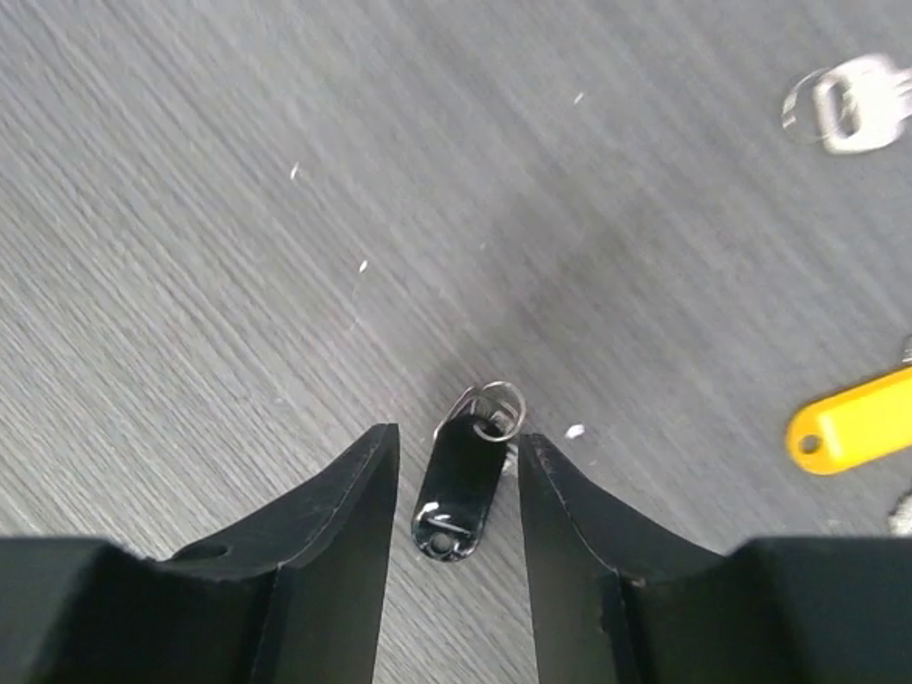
- What sign is the silver key located at (x=861, y=120)'s horizontal offset from centre if leftward counts as positive, positive or negative?
- negative
- With 12 o'clock as straight ahead, which is closer to the direction of the silver key located at (x=861, y=120) for a viewer in front of the camera looking back at it: 9 o'clock or 3 o'clock?
- 9 o'clock
